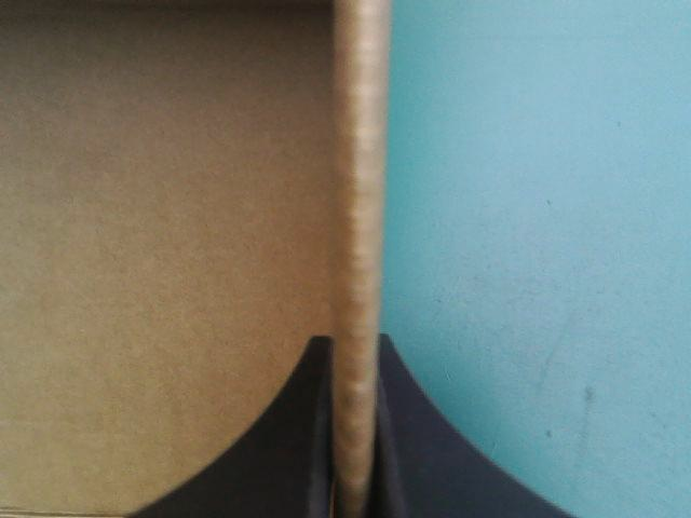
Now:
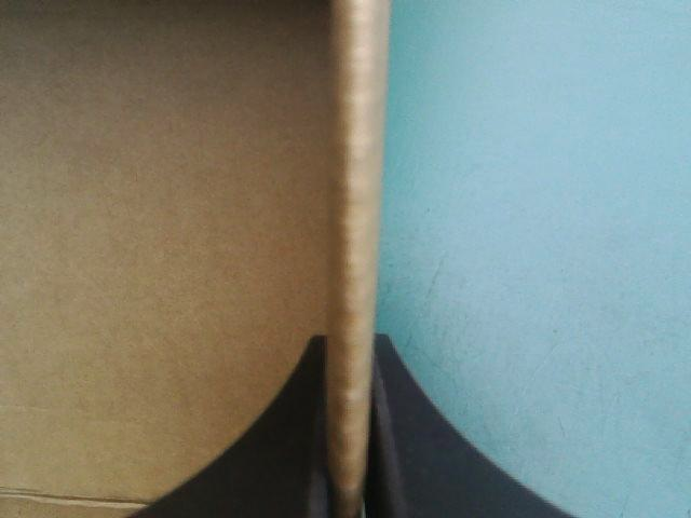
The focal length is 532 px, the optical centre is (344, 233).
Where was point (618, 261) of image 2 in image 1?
[484, 242]
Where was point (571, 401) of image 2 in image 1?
[451, 354]
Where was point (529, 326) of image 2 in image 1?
[418, 300]
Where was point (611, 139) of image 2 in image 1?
[477, 149]
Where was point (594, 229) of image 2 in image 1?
[466, 219]
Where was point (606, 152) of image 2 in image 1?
[473, 159]
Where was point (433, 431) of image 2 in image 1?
on the gripper
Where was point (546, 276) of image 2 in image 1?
[431, 260]
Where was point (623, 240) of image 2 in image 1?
[488, 225]
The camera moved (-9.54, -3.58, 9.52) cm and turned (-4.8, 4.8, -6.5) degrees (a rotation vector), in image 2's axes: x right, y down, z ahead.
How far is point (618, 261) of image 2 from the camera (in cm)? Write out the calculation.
Match in image 1: (484, 242)
Lens distortion: small
With the camera's turn undone = (484, 242) rotated by (4.8, -4.8, 6.5) degrees = (438, 211)
Shift in x = 438 - 618 = -180 px
Pixels from centre = 438 - 344 = 94 px
Depth = (focal length * move right - pixels from centre * move ahead) / shift = (532 * (-9.54) - 94 * 9.52) / (-180) = (-5075.28 - 894.88) / (-180) = -5970.16 / (-180) = 33.2 cm
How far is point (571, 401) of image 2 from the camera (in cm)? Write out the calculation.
Match in image 1: (451, 354)
Lens distortion: small
With the camera's turn undone = (451, 354) rotated by (4.8, -4.8, 6.5) degrees = (393, 315)
Shift in x = 393 - 571 = -178 px
Pixels from centre = 393 - 344 = 49 px
Depth = (focal length * move right - pixels from centre * move ahead) / shift = (532 * (-9.54) - 49 * 9.52) / (-178) = (-5075.28 - 466.48) / (-178) = -5541.76 / (-178) = 31.1 cm
